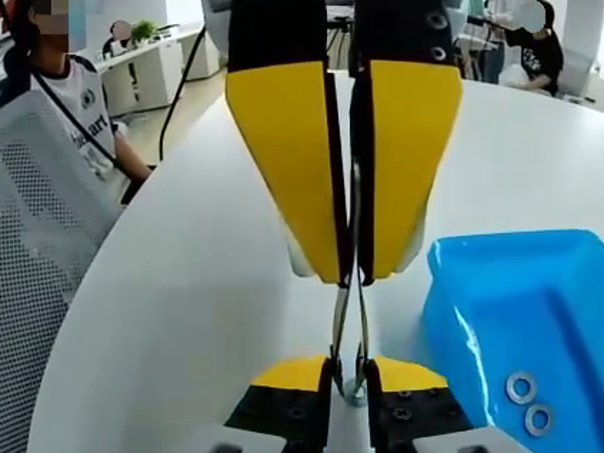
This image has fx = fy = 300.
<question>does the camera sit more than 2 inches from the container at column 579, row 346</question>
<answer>yes</answer>
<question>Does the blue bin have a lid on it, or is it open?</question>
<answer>Open, with no lid</answer>
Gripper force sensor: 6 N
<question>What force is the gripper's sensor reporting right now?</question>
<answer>The gripper's force sensor is reporting 6 N.</answer>
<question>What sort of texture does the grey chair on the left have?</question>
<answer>It has a mesh texture covered in lots of tiny holes.</answer>
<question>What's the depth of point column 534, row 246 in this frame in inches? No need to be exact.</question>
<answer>5</answer>
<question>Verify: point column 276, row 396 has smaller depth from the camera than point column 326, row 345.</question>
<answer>yes</answer>
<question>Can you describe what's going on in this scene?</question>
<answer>A gripper with yellow and black fingers is reaching down over a white table, with thin metal tips between the fingers near a small round object. A blue bin with metal rings in it sits to the right. Behind the table there are people, chairs and white desks in what looks like an office.</answer>
